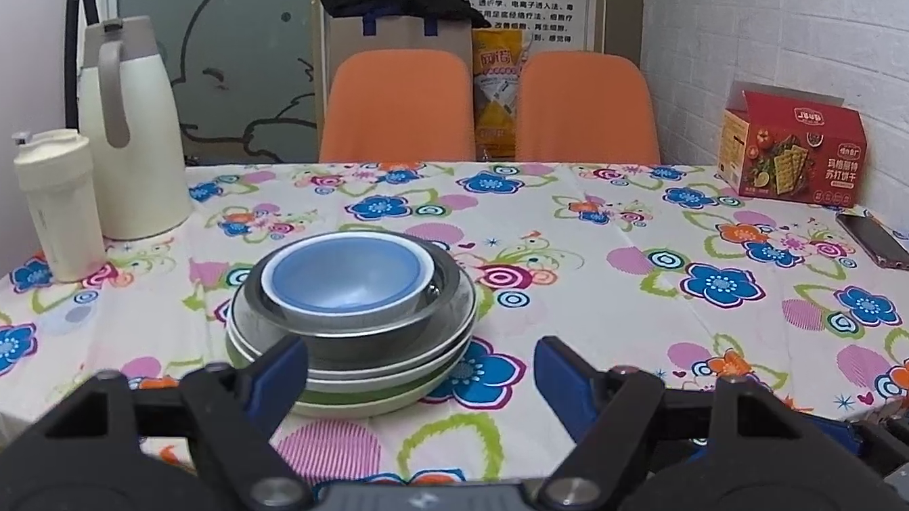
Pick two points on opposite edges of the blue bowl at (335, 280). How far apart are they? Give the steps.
Physical size ≈ 11.1 cm
Edge pixels: (261, 286), (432, 273)
Size in the image = √((432 − 261)² + (286 − 273)²) = 171 px
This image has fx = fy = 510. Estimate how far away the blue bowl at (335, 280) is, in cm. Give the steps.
Depth = focal length × physical size / size in the image = 510 × 11.1 / 171 = 33.1 cm
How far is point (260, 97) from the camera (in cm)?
167.5
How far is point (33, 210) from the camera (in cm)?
38.3
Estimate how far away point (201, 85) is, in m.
1.652
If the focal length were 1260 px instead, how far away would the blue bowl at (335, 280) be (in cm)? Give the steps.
Depth = focal length × physical size / size in the image = 1260 × 11.1 / 171 = 81.8 cm
